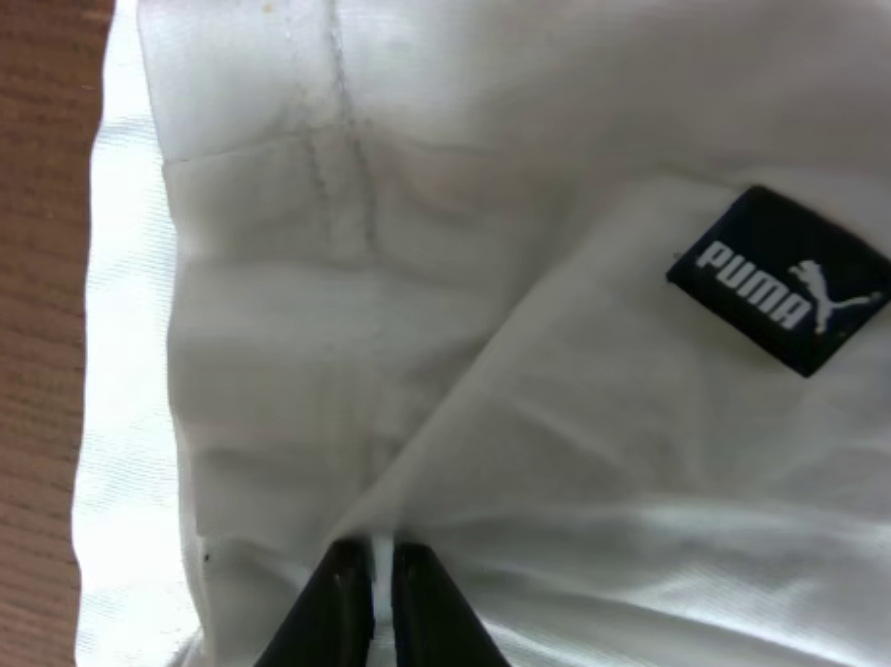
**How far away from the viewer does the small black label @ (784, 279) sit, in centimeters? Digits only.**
8.0

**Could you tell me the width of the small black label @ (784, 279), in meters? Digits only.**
0.023

